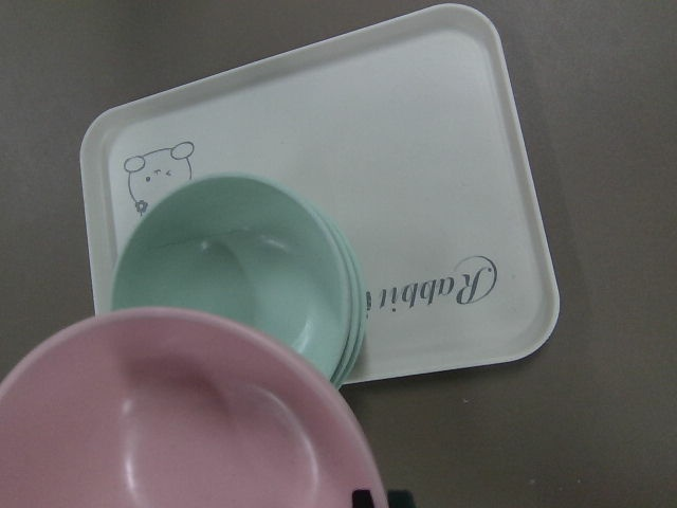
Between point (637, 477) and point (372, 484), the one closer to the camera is point (372, 484).
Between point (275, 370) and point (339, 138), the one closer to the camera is point (275, 370).
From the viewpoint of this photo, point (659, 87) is 11 in away.
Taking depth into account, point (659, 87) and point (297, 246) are 9 in apart.
